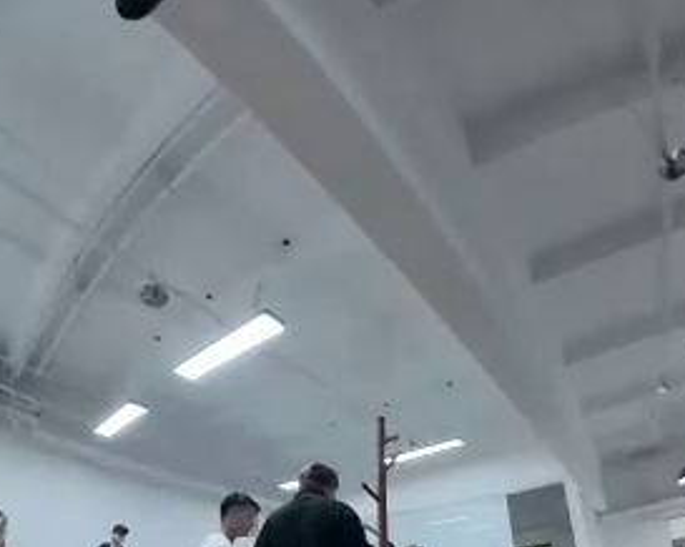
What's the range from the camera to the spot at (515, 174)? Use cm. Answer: Depth: 275.9 centimetres.
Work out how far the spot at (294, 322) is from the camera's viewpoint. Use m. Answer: I'd estimate 4.053 metres.
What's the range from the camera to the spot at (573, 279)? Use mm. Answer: Around 3355 millimetres.
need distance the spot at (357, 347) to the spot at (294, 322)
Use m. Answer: Best guess: 0.783 metres.
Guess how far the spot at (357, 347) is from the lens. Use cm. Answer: 429.9 centimetres.
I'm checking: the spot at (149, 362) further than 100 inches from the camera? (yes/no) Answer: yes
